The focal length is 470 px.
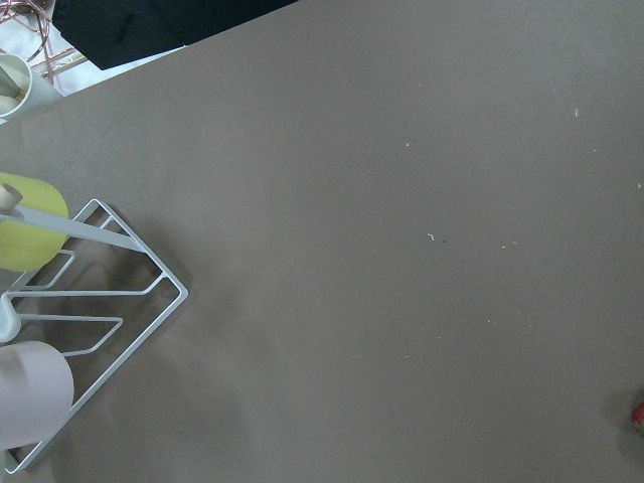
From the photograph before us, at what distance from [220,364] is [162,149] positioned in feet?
0.709

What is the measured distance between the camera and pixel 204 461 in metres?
0.409

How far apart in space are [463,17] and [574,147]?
15.7 cm

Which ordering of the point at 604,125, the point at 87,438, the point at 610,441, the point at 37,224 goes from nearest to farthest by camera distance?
the point at 37,224 < the point at 610,441 < the point at 604,125 < the point at 87,438

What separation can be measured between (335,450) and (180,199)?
26.8 centimetres

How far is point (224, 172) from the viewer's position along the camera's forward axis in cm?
44.8

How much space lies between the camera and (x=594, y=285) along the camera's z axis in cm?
38.4

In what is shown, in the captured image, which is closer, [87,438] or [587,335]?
[587,335]

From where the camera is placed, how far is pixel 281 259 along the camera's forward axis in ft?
1.400

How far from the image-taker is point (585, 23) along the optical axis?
1.370 ft

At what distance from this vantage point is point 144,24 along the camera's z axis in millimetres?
494

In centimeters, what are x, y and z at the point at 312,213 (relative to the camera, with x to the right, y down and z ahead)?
(-0.9, -2.8, 42.9)

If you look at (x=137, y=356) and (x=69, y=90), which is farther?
(x=69, y=90)

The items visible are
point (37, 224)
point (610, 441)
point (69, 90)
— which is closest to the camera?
point (37, 224)

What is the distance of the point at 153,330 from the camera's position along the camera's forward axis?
431 mm

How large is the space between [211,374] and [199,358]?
1.8cm

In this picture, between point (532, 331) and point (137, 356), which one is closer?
point (532, 331)

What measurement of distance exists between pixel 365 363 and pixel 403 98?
0.242 metres

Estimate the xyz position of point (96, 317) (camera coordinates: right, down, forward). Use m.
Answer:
(-0.196, 0.063, 0.405)

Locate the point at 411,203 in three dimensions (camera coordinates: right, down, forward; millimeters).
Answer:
(79, -36, 417)

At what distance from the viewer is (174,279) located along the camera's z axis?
1.401 feet

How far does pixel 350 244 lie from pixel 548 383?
199 mm

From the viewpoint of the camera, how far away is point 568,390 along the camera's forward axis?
0.375 meters
